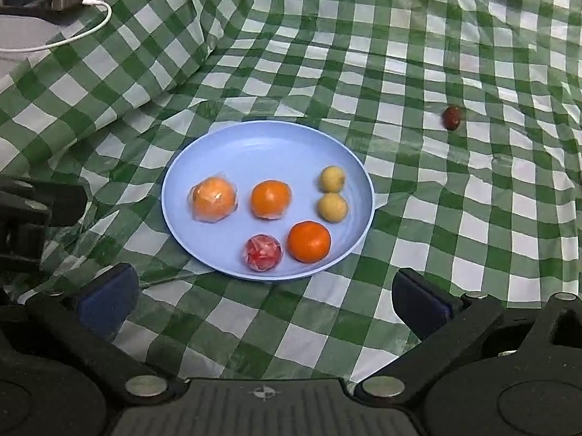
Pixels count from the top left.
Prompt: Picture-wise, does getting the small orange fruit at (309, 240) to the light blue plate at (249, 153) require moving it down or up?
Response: Up.

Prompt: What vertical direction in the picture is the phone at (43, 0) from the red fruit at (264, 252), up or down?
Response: Up.

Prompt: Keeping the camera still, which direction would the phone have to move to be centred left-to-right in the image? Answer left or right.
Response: Right.

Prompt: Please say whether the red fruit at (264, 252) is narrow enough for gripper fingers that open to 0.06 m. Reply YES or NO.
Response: YES.

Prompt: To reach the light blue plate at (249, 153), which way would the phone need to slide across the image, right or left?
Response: Right.

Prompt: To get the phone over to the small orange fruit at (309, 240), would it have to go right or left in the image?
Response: Right.

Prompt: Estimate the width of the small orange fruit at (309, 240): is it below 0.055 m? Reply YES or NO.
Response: YES.

